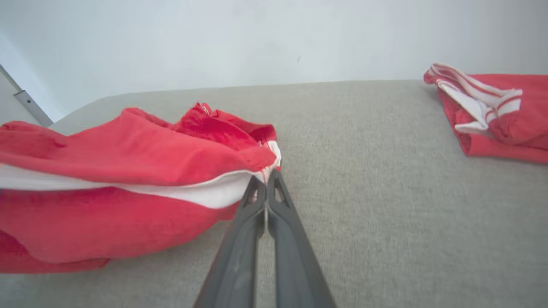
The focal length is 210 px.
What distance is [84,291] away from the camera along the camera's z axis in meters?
0.17

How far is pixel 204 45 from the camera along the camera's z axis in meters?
0.57

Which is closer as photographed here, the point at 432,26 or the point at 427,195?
the point at 427,195

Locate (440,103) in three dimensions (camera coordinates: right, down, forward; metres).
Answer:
(0.220, -0.087, 0.274)

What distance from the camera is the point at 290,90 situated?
374 millimetres

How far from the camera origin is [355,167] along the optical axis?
207 mm

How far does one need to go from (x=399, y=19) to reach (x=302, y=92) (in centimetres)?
28.8

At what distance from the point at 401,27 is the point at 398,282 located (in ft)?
1.70

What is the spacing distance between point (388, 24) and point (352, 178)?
1.426 feet

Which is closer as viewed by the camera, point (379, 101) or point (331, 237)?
point (331, 237)

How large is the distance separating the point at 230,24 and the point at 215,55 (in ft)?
0.30

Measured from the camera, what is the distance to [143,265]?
0.566ft

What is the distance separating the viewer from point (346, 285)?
0.452ft

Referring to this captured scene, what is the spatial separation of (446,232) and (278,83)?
0.53m

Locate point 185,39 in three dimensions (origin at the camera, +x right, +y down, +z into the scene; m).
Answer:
(-0.245, -0.353, 0.571)

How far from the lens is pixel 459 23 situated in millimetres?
408

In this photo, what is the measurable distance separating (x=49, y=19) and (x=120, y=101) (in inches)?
20.07

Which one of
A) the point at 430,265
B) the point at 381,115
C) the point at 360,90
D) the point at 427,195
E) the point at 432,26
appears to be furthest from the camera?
the point at 432,26

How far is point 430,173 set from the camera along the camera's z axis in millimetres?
190

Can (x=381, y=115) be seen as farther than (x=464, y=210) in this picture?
Yes

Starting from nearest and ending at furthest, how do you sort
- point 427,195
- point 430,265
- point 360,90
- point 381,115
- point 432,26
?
point 430,265 < point 427,195 < point 381,115 < point 360,90 < point 432,26

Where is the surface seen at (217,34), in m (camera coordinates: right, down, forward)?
(-0.149, -0.350, 0.543)

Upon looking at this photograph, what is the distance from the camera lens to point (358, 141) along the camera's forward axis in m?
0.23
